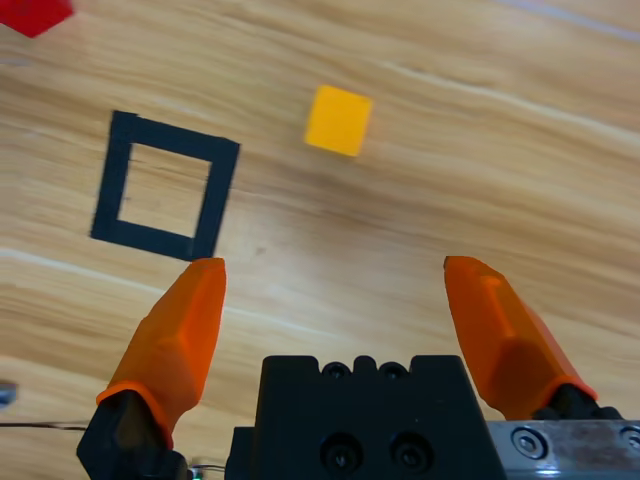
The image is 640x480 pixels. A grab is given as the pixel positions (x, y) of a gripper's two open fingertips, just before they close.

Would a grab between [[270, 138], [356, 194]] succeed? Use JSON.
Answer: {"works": false, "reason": "slips"}

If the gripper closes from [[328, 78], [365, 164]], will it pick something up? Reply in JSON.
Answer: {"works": true}

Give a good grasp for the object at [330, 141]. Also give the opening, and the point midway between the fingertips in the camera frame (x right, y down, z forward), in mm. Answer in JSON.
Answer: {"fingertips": [[298, 114], [375, 137]], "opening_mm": 60, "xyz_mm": [13, -91, 294]}

